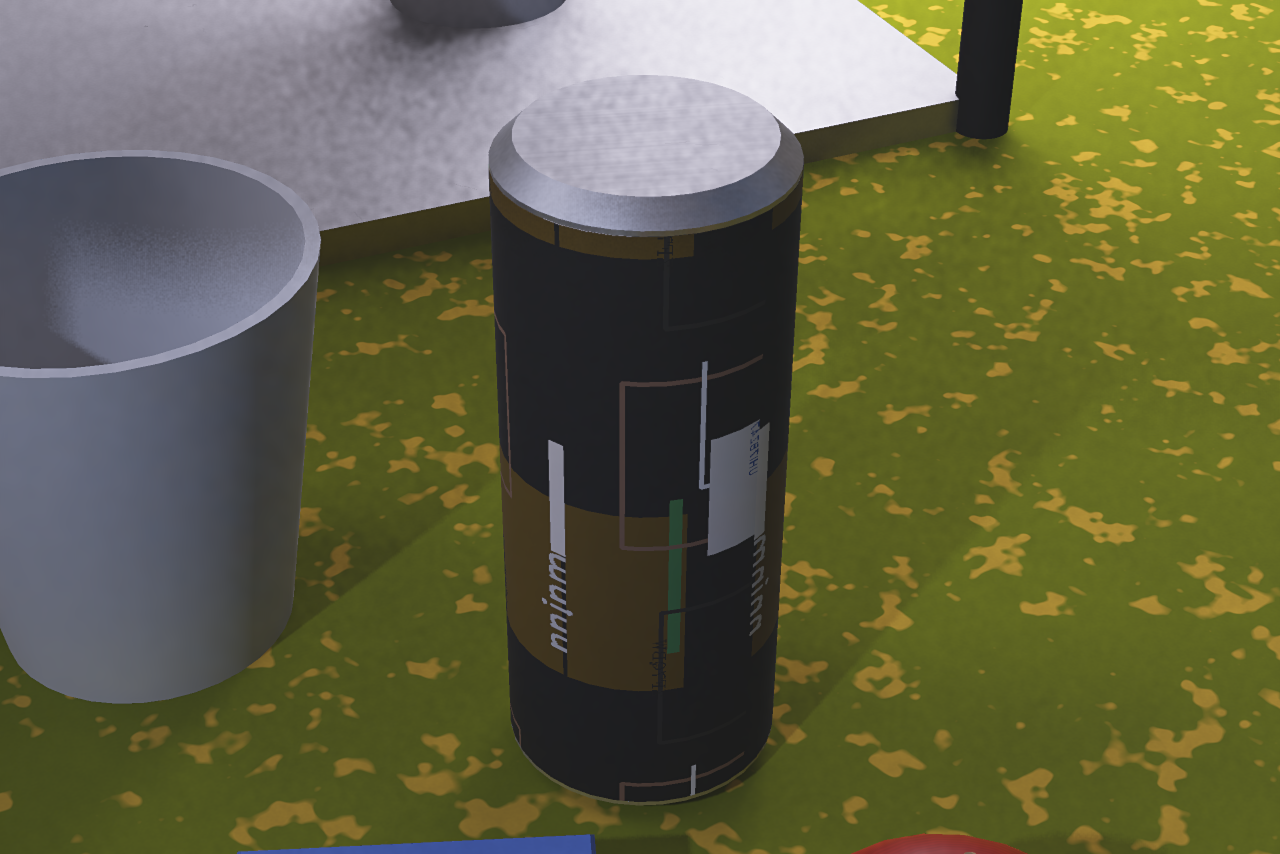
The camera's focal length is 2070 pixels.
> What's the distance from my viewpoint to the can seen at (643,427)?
About 0.347 m
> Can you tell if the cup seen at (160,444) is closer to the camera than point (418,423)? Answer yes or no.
Yes
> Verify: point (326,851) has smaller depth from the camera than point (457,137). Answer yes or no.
Yes
